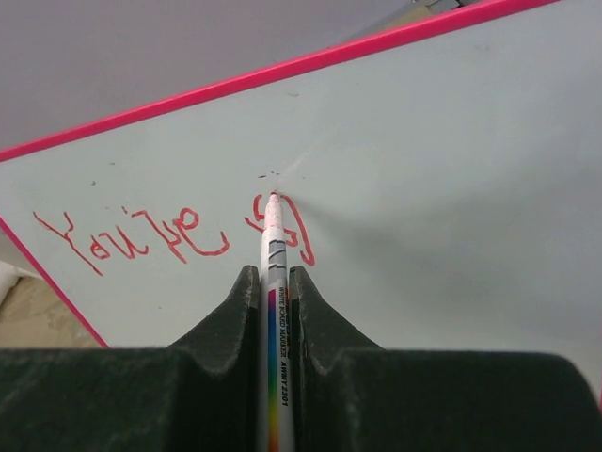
Depth to the whiteboard at <476, 188>, please. Tell me briefly.
17.6 cm, roughly.
Check the photo: how much farther is the surface at <184, 227> than the surface at <459, 193>? Answer in a sentence.
The surface at <184, 227> sits 4.9 cm further back.
The whiteboard at <476, 188> is how far from the marker at <275, 231>? Answer in a sentence.
It's about 8.9 cm.
How far back from the surface at <446, 198> is the surface at <384, 299> along the optical axis? Tell me briefly.
Just about 4.4 cm.
Can you tell me whether the marker at <275, 231> or the surface at <303, 29> is closer to the camera? Answer in a sentence.
The marker at <275, 231> is the nearer one.
Of the surface at <32, 127> and the surface at <575, 158>, which is a longer way from the camera? Answer in a sentence.
The surface at <32, 127> is the farther one.
